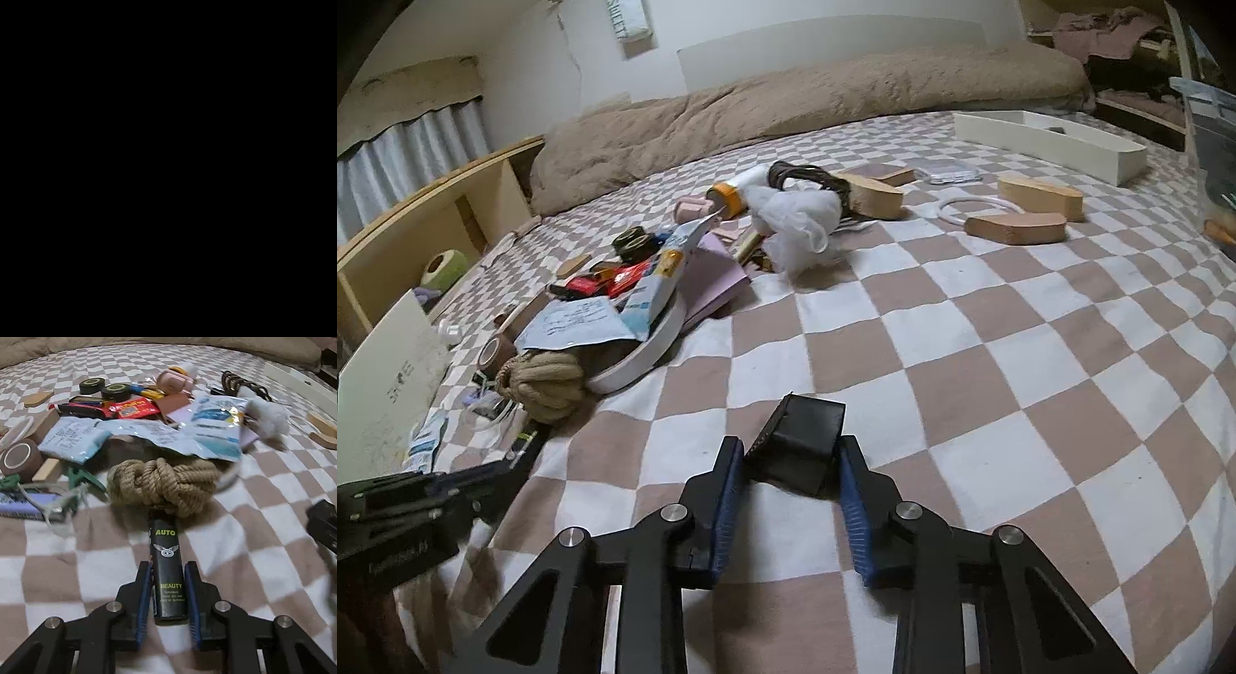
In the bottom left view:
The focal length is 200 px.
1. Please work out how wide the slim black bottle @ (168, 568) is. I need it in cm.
1.8 centimetres
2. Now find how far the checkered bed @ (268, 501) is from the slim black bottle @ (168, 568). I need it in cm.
11.4 centimetres
